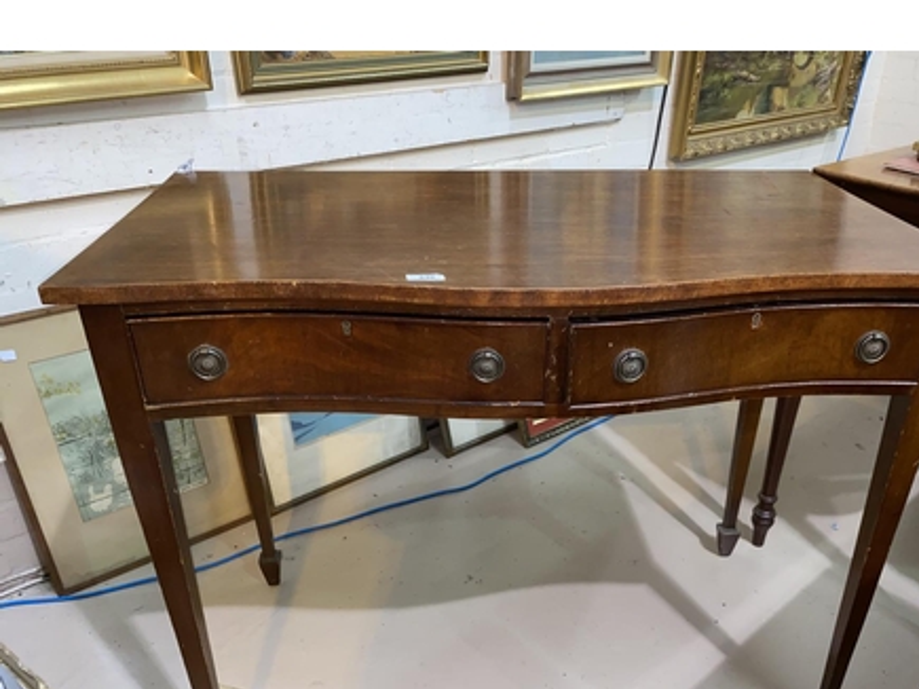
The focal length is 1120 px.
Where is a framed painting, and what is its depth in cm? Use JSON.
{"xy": [347, 66], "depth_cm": 180.6}
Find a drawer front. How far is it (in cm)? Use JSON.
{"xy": [341, 360], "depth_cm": 122.7}
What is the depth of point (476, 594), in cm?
188.7
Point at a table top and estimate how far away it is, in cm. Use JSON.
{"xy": [505, 246], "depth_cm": 129.7}
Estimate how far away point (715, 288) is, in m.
1.205
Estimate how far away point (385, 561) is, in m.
1.965
